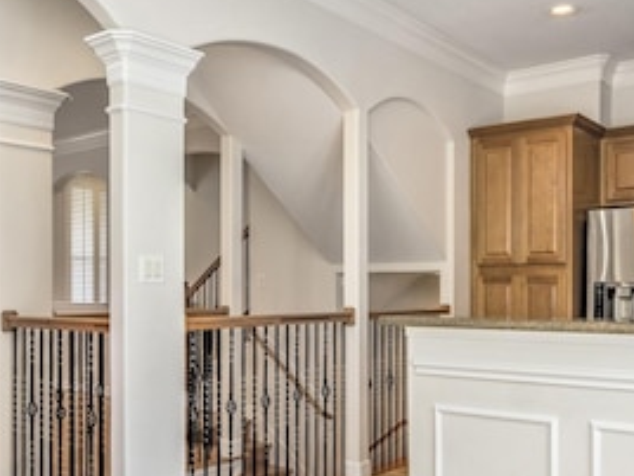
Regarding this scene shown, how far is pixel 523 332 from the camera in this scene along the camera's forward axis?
9.00ft

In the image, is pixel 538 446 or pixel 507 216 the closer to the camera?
pixel 538 446

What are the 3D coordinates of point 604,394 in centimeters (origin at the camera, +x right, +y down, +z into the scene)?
(103, 56, 254)

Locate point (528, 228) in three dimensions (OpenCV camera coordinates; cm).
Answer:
(152, -6, 520)

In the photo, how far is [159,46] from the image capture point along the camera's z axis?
3313 millimetres

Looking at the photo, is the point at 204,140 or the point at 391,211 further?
the point at 204,140

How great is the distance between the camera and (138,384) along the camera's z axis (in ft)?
10.4

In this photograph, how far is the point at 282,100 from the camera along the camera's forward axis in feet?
17.5

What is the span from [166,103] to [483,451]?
2.02m

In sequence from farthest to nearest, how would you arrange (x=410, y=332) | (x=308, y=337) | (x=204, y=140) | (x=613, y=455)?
(x=204, y=140) → (x=308, y=337) → (x=410, y=332) → (x=613, y=455)

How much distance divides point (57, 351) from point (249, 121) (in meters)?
2.50

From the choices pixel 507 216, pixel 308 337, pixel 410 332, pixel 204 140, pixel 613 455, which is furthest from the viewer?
pixel 204 140

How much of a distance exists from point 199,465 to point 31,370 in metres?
1.73

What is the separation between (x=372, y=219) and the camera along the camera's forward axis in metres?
5.47

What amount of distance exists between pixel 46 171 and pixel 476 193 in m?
2.94

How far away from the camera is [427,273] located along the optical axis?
5890mm

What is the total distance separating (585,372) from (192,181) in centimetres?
671

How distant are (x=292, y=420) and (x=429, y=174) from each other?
7.51ft

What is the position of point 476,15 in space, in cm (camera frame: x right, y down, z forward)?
(100, -136, 470)

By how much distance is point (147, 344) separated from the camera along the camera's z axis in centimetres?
324

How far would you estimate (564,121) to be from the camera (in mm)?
5088

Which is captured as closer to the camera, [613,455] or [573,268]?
[613,455]

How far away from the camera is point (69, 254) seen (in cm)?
989
